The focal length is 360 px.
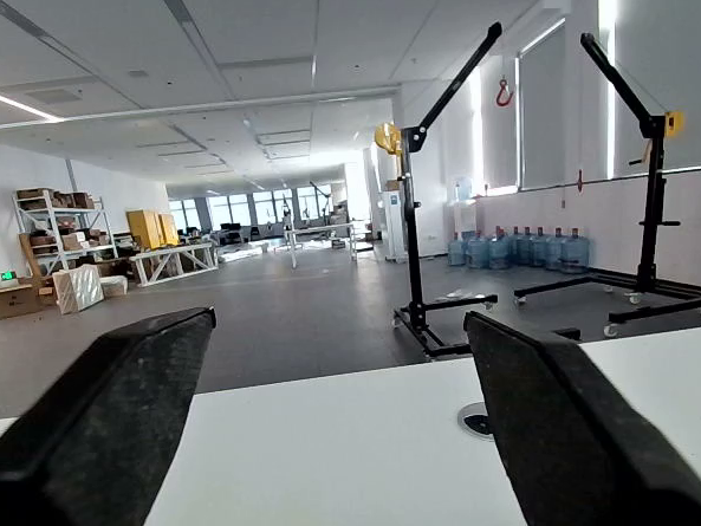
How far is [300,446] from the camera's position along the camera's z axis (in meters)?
0.299

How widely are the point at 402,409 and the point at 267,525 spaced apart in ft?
0.515

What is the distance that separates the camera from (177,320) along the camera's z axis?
79 millimetres

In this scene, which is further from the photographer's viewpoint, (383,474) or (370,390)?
(370,390)

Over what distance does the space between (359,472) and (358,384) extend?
13.1cm

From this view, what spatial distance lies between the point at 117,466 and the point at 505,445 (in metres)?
0.074

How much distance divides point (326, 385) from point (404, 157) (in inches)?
55.84

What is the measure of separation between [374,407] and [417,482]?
10.3cm

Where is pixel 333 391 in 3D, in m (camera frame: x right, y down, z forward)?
(-0.018, 0.141, 0.382)

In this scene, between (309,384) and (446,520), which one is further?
(309,384)

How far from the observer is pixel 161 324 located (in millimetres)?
75

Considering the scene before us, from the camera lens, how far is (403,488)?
24.2 cm

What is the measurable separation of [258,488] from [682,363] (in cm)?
42.6

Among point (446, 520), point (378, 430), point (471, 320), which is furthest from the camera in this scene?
point (378, 430)

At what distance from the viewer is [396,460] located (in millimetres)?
270

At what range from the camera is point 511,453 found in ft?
0.235

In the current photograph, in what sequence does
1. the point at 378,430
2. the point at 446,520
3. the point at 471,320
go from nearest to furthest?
the point at 471,320 → the point at 446,520 → the point at 378,430

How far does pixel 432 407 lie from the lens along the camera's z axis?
33.4 centimetres

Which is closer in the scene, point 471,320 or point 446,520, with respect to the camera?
point 471,320

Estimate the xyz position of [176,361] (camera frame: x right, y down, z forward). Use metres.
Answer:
(-0.037, 0.021, 0.076)

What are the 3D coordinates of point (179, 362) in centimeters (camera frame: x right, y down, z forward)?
(-3.7, 2.2, 7.7)

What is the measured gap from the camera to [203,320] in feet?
0.288

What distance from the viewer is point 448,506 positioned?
0.223 metres
